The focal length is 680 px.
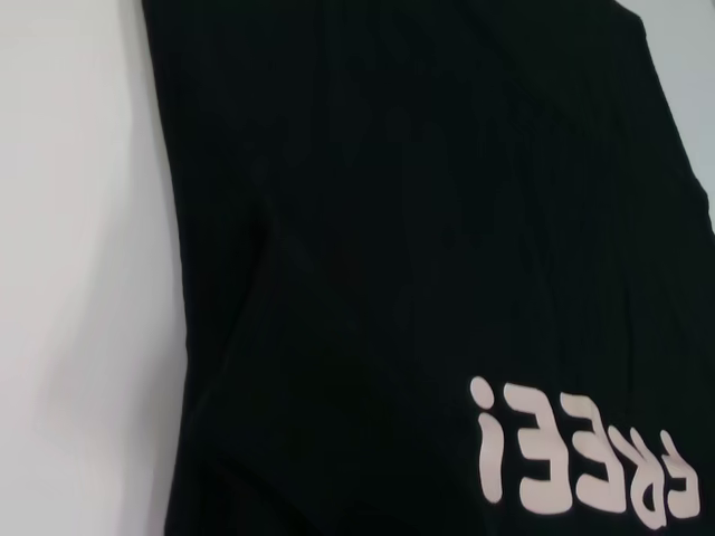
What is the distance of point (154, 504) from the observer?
0.588 feet

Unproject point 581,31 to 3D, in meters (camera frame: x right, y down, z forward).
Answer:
(0.188, -0.196, 0.560)

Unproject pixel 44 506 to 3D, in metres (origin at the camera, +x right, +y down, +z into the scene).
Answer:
(-0.072, 0.055, 0.162)

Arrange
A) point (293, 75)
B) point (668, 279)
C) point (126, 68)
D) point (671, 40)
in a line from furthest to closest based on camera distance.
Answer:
point (671, 40)
point (668, 279)
point (293, 75)
point (126, 68)

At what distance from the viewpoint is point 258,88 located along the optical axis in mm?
272

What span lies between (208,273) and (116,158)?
0.152 ft

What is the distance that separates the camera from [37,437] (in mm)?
167

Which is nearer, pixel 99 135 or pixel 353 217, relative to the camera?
pixel 99 135

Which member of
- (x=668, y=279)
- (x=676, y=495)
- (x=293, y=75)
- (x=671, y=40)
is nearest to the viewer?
(x=293, y=75)

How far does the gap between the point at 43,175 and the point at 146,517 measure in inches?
3.95

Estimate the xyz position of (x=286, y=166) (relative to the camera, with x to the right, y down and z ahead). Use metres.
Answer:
(-0.025, -0.041, 0.264)

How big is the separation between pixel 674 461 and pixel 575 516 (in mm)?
108

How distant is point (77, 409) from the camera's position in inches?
6.95

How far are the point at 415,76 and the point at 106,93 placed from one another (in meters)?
0.182

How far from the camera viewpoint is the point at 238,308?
0.715ft

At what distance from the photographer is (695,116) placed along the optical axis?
687 millimetres

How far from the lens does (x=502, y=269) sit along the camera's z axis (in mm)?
335

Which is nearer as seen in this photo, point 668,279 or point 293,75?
point 293,75

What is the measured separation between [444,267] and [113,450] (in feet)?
0.556

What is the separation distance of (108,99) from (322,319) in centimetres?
10.2

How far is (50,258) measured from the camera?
18.9 centimetres

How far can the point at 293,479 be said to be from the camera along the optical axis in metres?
0.200

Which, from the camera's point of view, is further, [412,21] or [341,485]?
[412,21]
